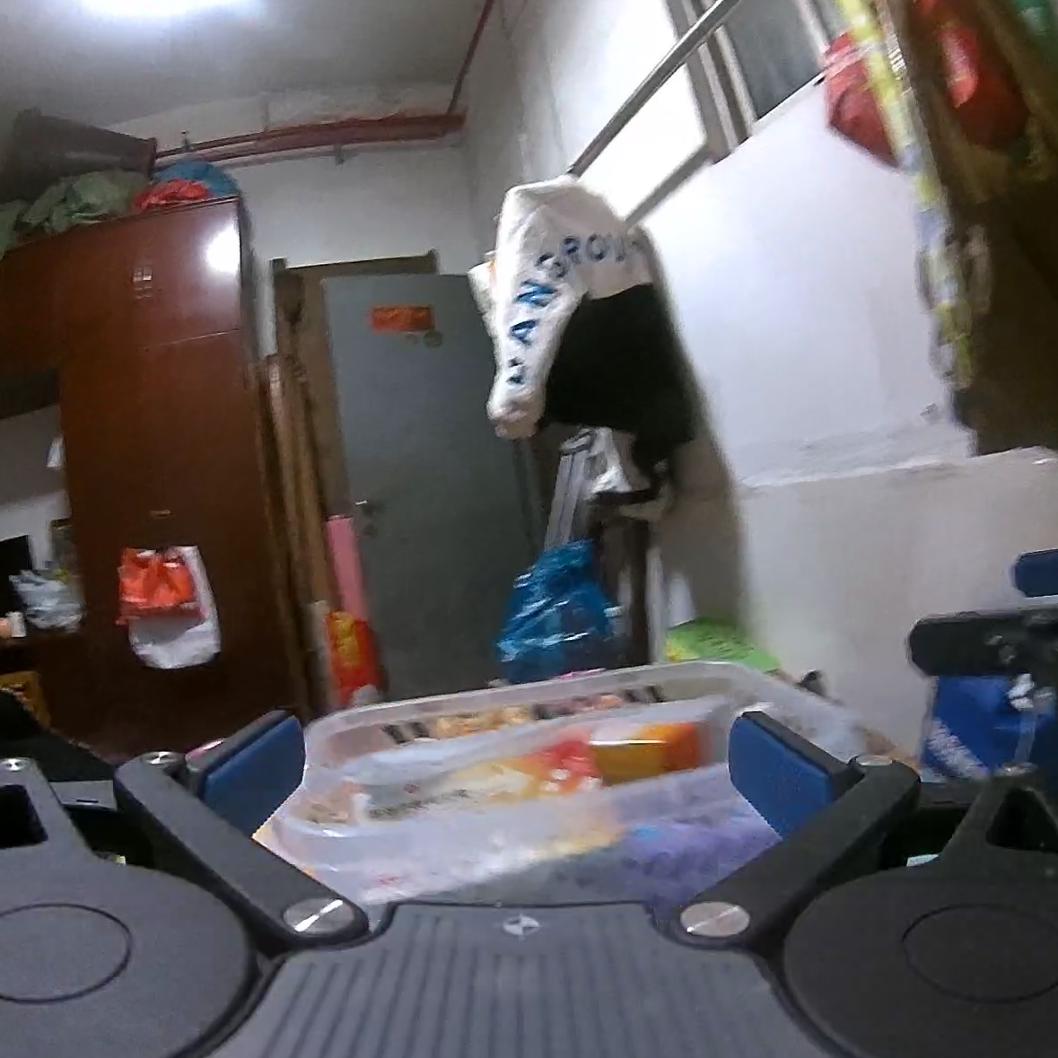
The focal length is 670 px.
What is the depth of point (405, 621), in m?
2.828
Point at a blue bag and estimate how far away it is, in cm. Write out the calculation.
Pixel: (557, 632)
Endpoints: (506, 621), (608, 600)
Size in pixels = sqrt((608 - 506)^2 + (621 - 600)^2) = 104 px
True size: about 28.8 cm
Depth = focal length * true size / size in pixels = 670 * 28.8 / 104 = 185.5 cm
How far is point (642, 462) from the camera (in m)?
1.534
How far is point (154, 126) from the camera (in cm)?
241.7
